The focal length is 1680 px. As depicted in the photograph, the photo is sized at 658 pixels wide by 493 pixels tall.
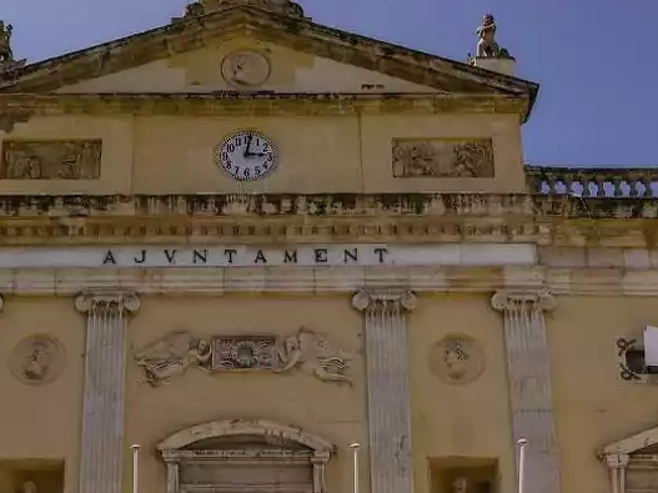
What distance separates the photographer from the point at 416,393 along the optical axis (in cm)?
2075

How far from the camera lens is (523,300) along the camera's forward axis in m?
21.3

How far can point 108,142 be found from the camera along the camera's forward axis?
2227 centimetres

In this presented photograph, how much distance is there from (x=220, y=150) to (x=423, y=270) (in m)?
3.22

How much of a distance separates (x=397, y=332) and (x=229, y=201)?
2.73 metres

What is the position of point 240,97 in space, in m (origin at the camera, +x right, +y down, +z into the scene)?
(-1.18, -1.97, 22.44)

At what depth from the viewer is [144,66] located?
2280 centimetres

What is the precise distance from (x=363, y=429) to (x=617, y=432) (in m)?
3.08

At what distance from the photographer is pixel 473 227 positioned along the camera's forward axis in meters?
21.7

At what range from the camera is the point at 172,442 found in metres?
20.1

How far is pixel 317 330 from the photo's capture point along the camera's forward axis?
21.1m

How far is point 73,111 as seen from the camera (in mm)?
22397

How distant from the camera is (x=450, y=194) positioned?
71.2ft

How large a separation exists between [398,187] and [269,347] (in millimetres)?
2894

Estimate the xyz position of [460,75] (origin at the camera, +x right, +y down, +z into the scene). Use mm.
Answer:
(1737, -2271, 22647)

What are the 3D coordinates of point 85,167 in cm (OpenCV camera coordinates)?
(-322, -104, 2218)

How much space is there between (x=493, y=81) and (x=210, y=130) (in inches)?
150

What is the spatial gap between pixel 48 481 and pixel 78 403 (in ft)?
3.34
